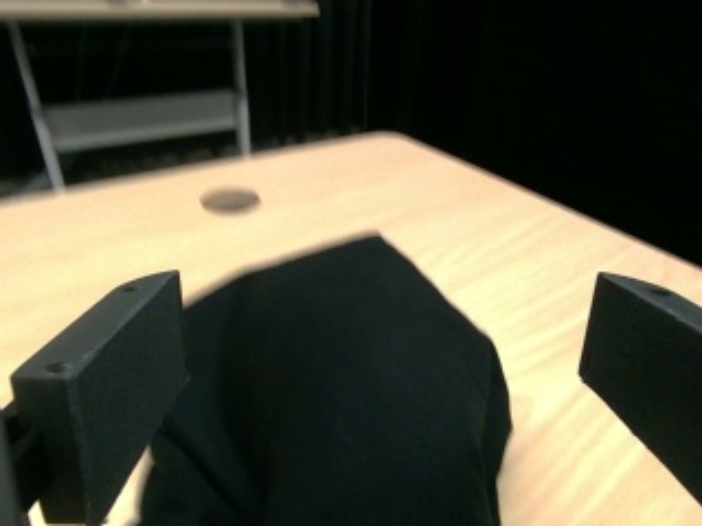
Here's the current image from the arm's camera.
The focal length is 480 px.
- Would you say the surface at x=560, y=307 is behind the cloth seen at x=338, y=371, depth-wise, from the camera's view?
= yes
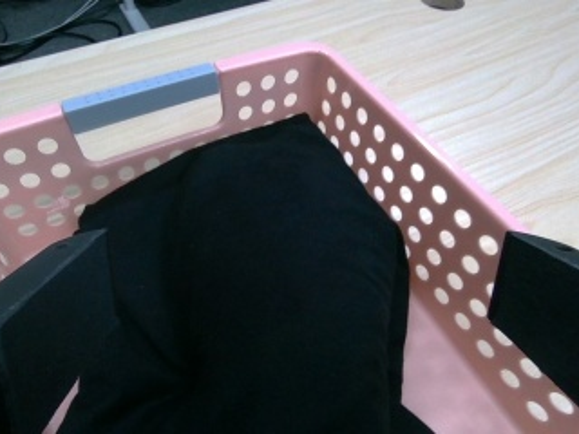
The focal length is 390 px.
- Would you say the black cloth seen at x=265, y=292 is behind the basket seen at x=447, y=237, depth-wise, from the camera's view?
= no
